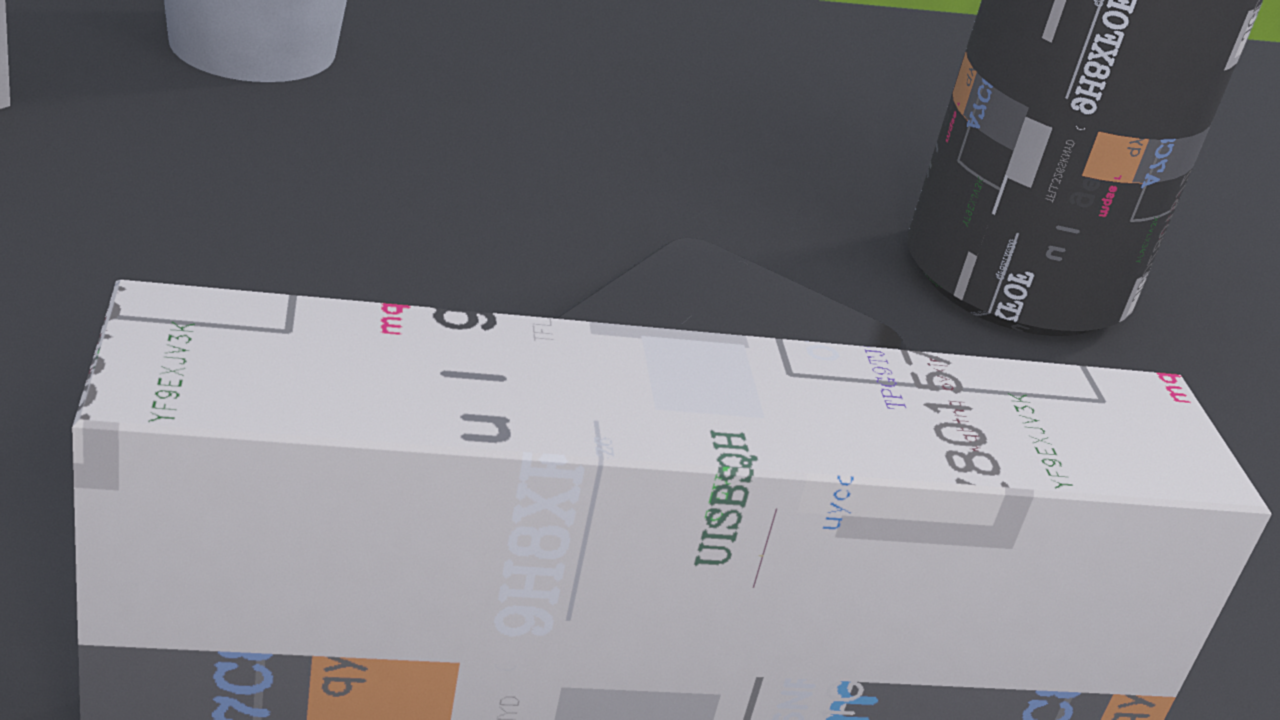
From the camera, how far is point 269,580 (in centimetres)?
23.7

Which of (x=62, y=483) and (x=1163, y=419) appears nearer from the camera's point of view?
(x=1163, y=419)

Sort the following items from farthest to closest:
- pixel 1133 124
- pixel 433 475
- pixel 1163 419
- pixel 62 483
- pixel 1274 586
pixel 1133 124 → pixel 1274 586 → pixel 62 483 → pixel 1163 419 → pixel 433 475

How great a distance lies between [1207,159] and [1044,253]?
18.7 centimetres

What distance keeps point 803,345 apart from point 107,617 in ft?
0.39

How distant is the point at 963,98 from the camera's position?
449 mm

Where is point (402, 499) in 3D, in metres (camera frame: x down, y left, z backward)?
(0.020, 0.034, -0.230)

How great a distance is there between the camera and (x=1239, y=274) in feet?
1.71

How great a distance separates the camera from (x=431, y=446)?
8.91 inches

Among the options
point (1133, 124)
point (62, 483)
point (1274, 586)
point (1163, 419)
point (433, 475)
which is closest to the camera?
point (433, 475)

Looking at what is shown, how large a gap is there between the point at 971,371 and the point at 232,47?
0.31 meters

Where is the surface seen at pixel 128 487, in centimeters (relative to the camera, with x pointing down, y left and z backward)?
(1.8, 7.2, -22.4)

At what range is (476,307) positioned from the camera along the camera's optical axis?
0.42 m

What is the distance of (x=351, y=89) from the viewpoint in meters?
0.52

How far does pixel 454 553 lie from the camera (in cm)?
23.8

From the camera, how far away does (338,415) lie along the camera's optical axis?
0.749ft

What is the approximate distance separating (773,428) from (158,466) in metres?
0.09

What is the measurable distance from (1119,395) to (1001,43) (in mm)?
185

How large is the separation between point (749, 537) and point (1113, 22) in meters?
0.23

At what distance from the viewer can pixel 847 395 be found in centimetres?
25.6

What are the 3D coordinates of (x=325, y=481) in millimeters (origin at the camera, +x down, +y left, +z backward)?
(17, 45, -227)

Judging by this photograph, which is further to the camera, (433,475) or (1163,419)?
(1163,419)
